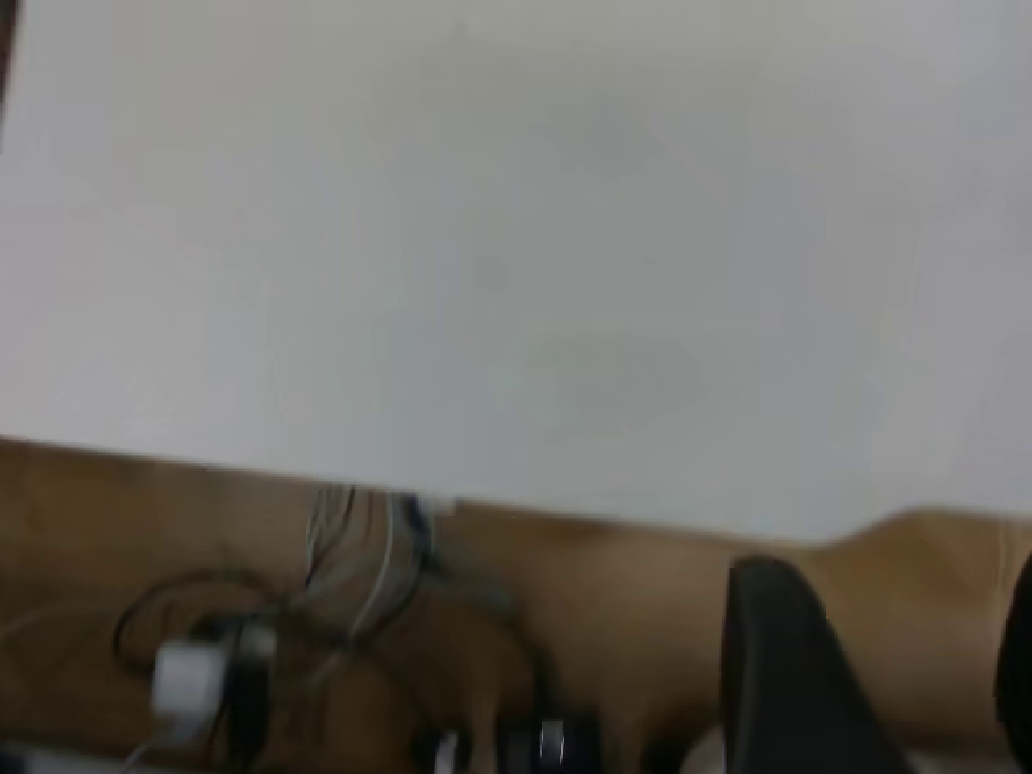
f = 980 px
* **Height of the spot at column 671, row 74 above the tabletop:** 0 cm
